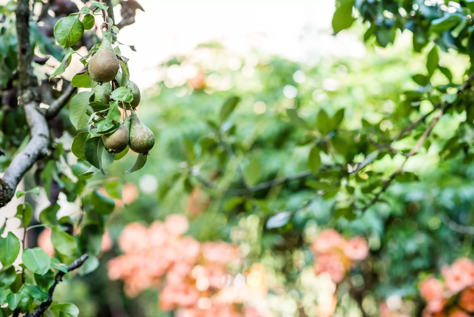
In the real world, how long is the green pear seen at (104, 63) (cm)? about 7.2cm
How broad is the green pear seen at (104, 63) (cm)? about 4.9cm
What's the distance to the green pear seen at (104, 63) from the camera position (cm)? about 101.4cm
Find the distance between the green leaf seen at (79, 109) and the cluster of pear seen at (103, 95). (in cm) about 7.5cm
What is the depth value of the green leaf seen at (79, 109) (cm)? about 111.8cm
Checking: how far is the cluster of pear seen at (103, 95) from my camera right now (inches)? about 42.2in
